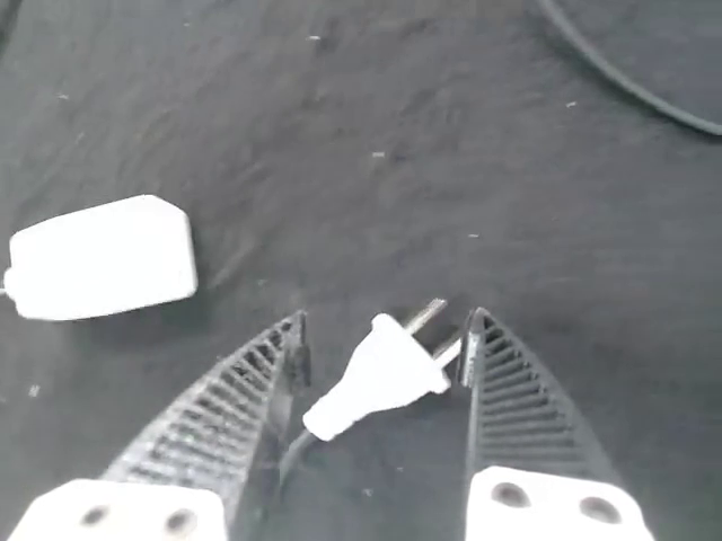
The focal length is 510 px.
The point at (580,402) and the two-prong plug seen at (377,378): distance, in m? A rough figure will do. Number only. 0.05
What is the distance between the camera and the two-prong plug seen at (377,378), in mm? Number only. 140
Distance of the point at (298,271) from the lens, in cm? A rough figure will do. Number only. 16
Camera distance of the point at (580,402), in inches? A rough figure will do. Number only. 5
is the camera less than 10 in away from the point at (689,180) Yes
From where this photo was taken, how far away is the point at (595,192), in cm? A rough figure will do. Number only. 14
